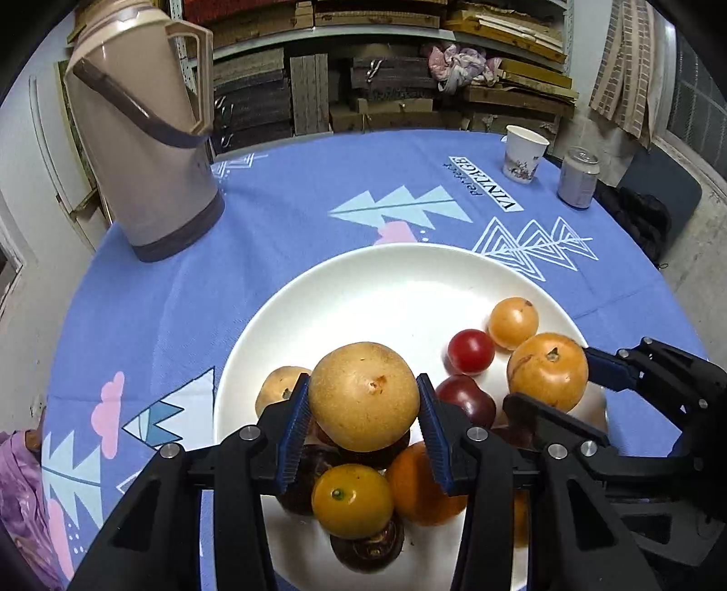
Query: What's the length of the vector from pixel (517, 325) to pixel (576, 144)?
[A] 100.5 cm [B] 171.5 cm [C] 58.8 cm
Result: B
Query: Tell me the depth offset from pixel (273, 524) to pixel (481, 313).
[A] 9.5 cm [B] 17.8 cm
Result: A
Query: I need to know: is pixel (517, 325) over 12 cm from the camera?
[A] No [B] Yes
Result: B
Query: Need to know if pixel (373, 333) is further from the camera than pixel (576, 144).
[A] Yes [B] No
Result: B
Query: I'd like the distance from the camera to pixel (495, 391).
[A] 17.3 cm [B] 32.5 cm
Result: A
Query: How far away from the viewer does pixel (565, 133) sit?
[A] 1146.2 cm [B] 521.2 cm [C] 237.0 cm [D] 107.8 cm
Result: D
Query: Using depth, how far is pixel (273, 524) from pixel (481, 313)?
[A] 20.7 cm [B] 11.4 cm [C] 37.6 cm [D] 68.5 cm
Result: A
